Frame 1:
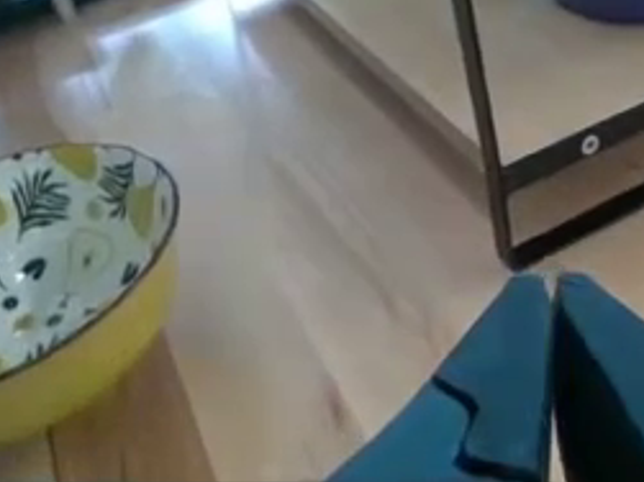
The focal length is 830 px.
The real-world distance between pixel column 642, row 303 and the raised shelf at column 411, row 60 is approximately 13.7 centimeters.
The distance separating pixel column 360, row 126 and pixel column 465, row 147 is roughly 10.8 centimeters.
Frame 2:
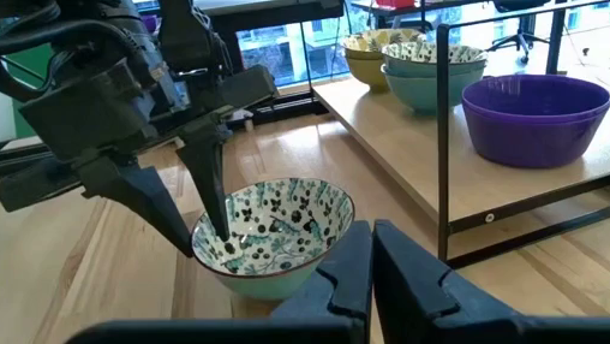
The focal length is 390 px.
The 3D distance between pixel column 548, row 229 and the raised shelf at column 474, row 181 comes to 7.2 centimeters.
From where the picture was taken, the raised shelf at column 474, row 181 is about 31.2 centimeters away.
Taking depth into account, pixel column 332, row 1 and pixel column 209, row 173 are 89.2 centimeters apart.
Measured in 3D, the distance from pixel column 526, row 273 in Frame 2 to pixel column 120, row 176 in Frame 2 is 28.1 centimeters.
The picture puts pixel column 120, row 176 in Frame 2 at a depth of 24.4 centimeters.
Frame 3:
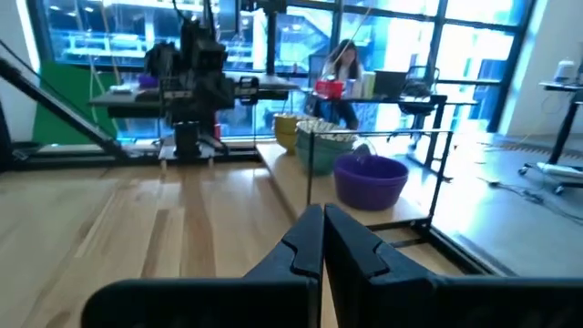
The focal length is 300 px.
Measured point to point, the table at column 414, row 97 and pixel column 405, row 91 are 10.9 centimeters apart.
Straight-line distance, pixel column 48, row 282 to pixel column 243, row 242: 22.9 centimeters.
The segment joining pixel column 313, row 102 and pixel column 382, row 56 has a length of 157.7 centimeters.
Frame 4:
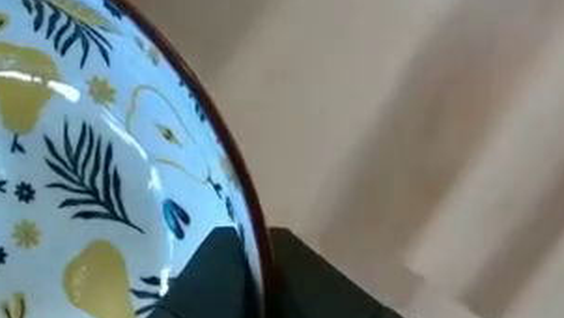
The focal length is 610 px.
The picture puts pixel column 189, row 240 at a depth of 13.5 centimeters.
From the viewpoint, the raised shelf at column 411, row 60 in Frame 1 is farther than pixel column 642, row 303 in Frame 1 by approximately 7.1 centimeters.
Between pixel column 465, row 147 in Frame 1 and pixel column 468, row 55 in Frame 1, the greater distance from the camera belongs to pixel column 465, row 147 in Frame 1.
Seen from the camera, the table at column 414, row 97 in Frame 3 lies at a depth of 282.1 centimeters.
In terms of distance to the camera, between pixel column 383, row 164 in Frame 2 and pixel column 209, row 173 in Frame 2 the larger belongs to pixel column 383, row 164 in Frame 2.
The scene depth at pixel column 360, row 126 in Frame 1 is 39.1 centimeters.
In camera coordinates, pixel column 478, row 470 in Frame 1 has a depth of 6.0 centimeters.
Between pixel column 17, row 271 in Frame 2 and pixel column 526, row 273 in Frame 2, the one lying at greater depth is pixel column 17, row 271 in Frame 2.
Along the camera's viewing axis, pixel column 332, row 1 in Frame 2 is 102.6 centimeters out.
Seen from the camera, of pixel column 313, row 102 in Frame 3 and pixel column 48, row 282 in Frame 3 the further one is pixel column 313, row 102 in Frame 3.
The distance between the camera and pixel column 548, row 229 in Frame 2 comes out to 30.6 centimeters.
